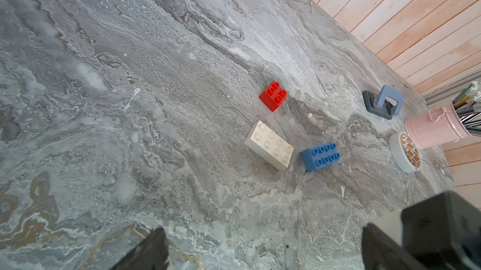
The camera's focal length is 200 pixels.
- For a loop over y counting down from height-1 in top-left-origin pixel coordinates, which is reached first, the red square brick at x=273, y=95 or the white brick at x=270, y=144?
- the white brick
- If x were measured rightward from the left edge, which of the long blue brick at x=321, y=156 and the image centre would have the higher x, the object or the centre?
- the object
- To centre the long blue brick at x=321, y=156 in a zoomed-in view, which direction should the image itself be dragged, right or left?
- left
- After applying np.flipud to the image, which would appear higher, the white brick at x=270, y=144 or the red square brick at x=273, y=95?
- the white brick
